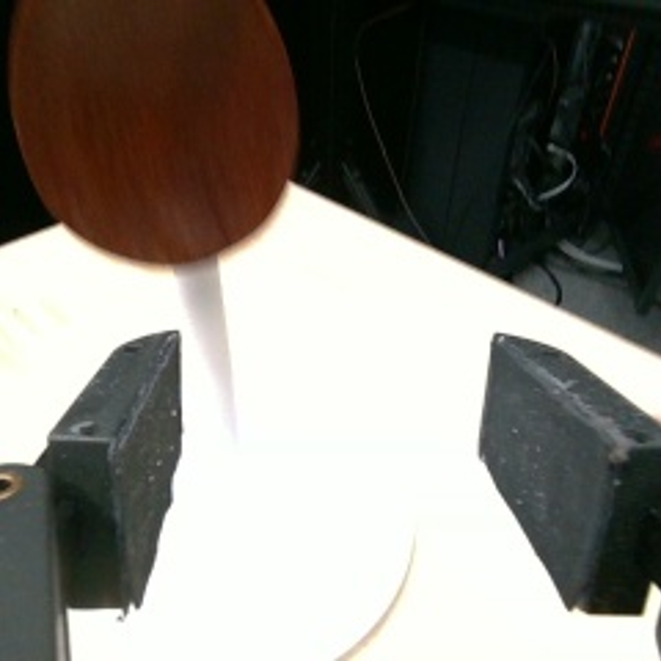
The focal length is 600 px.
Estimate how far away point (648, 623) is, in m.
0.300
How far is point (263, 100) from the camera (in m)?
0.170
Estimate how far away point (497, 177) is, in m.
1.285
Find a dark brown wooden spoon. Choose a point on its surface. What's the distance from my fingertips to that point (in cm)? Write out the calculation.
Where the fingertips would meet: pixel (321, 365), depth ~ 11.2 cm
Dark brown wooden spoon: pixel (152, 86), depth ~ 16.5 cm
Ahead = object depth - fingertip depth = 16.5 - 11.2 = 5.3 cm
Right of the fingertips ~ -4.2 cm
Down from the fingertips ~ -7.4 cm
Straight-line distance = sqrt(ahead**2 + right**2 + down**2) = sqrt(5.3**2 + (-4.2)**2 + (-7.4)**2) = 10.0 cm
